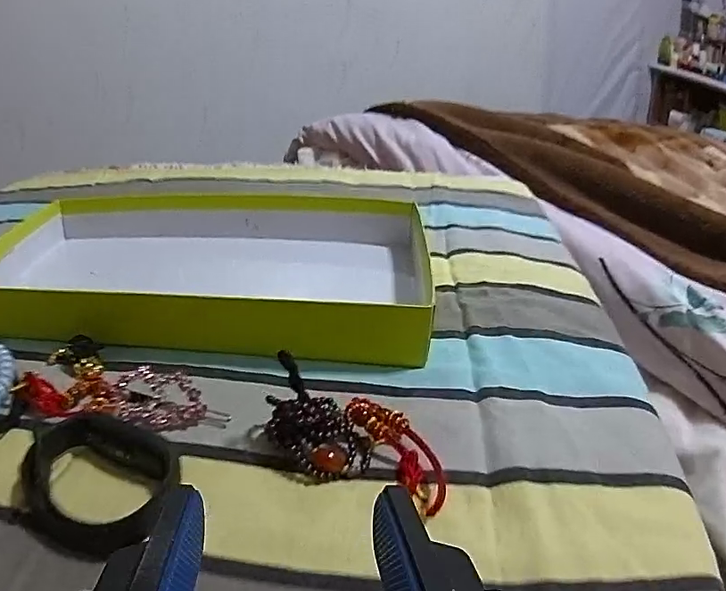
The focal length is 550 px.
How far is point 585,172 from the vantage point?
0.701 m

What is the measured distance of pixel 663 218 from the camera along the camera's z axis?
63.9 cm

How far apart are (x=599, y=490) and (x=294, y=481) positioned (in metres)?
0.123

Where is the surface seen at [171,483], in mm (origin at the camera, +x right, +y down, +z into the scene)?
(-67, 66, 177)

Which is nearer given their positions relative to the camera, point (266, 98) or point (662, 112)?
point (266, 98)

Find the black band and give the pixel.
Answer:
[96, 478]

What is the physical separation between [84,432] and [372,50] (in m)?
1.534

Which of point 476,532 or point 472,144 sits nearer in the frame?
point 476,532

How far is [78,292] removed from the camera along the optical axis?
251 mm

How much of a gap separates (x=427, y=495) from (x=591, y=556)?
67 mm

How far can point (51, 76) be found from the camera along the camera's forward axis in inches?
45.03

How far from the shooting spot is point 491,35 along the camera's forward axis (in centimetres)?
166.4

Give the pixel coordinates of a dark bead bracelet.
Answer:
[315,447]

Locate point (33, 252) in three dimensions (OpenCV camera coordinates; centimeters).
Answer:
(-24.1, -3.8, 35.4)

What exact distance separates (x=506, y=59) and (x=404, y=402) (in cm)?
178.7

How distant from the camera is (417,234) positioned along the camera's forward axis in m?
0.355

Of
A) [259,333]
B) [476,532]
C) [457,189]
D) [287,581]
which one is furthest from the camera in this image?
[457,189]

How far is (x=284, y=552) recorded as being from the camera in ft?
0.553

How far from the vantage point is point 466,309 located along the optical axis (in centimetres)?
31.6
